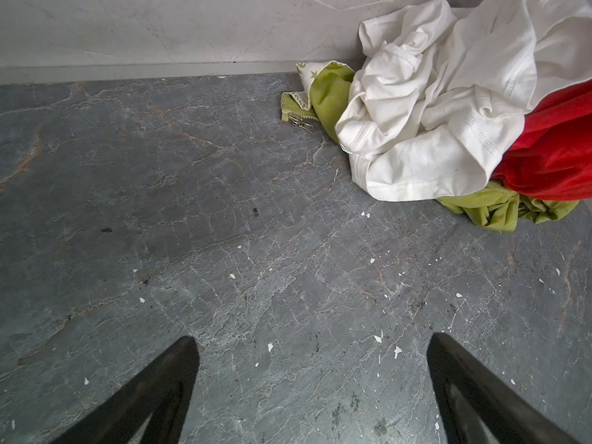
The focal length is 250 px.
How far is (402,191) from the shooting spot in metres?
0.288

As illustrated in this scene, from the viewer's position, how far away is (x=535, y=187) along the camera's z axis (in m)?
0.258

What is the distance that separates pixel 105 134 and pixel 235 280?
0.604 feet

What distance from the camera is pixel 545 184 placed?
0.250m

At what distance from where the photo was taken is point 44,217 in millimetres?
222

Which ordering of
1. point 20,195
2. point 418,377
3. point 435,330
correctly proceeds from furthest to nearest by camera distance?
point 435,330 → point 418,377 → point 20,195

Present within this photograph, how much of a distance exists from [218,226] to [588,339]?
51.6 cm

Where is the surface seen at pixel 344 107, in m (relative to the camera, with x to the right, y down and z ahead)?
(0.060, -0.131, 0.295)

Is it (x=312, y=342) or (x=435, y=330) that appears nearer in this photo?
(x=312, y=342)

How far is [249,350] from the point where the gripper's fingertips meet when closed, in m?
0.150

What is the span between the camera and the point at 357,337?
0.825 ft

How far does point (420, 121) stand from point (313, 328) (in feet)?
0.807

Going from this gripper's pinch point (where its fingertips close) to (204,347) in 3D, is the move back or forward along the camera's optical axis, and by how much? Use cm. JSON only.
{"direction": "forward", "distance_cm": 12.4}

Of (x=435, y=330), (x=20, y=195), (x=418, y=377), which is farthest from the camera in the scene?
(x=435, y=330)

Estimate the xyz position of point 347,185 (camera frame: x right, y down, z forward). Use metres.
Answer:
(0.065, -0.044, 0.306)

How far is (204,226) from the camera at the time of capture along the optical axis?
25.0 centimetres

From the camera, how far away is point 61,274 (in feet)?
0.699

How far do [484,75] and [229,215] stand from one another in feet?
0.994

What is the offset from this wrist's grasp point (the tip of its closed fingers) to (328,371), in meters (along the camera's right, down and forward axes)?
(0.024, 0.083, 0.140)

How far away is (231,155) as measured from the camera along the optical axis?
28.1 centimetres

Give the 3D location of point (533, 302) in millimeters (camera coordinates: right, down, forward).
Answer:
(327, 104, 321)

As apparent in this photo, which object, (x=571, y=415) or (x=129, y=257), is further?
(x=571, y=415)

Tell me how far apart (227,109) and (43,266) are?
21.4 cm

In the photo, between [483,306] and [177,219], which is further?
[483,306]

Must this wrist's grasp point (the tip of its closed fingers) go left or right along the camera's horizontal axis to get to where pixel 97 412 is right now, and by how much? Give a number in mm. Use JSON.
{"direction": "left", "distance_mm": 54}

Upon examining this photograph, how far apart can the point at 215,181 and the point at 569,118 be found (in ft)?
1.187

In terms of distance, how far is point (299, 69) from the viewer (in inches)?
11.61
